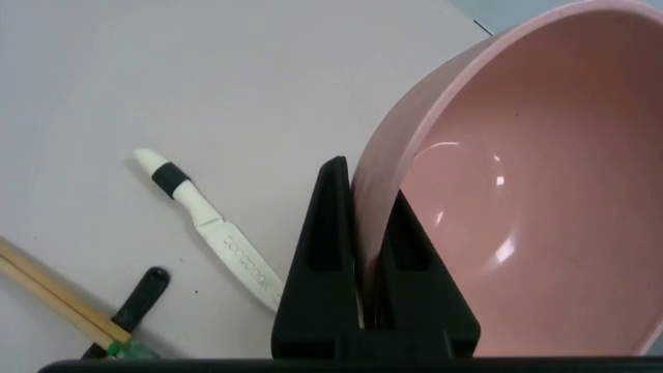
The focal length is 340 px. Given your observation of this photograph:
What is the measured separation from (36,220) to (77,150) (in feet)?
0.225

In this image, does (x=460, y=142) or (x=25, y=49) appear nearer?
(x=460, y=142)

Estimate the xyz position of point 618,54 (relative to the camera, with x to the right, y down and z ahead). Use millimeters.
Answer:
(91, -43, 108)

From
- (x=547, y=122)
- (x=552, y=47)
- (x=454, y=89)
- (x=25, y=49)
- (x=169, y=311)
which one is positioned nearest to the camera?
(x=454, y=89)

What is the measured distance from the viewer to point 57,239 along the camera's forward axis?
251mm

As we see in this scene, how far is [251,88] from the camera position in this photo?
393mm

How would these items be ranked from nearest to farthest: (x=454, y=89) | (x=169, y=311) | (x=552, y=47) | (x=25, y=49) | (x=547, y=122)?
1. (x=454, y=89)
2. (x=552, y=47)
3. (x=547, y=122)
4. (x=169, y=311)
5. (x=25, y=49)

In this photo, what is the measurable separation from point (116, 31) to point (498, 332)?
18.28 inches

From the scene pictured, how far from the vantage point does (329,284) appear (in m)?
0.073

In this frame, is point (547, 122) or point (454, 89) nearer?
point (454, 89)

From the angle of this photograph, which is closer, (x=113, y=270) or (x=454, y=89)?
(x=454, y=89)

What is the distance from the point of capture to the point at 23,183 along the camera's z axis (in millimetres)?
266

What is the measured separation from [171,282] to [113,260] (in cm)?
4.6

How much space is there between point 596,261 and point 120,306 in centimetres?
28.5

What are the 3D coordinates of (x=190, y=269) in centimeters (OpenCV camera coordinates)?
(-11.2, 6.2, 26.6)

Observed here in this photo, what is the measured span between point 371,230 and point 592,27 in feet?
0.290

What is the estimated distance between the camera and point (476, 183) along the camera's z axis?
153 millimetres

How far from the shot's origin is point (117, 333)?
8.63 inches

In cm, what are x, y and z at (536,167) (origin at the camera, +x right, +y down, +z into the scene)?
(9.0, -1.0, 15.1)

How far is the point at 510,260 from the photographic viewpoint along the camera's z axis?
0.159 metres

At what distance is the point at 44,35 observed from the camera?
0.352 meters

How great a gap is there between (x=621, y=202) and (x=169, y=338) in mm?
272

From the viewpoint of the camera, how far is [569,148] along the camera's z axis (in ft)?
0.474
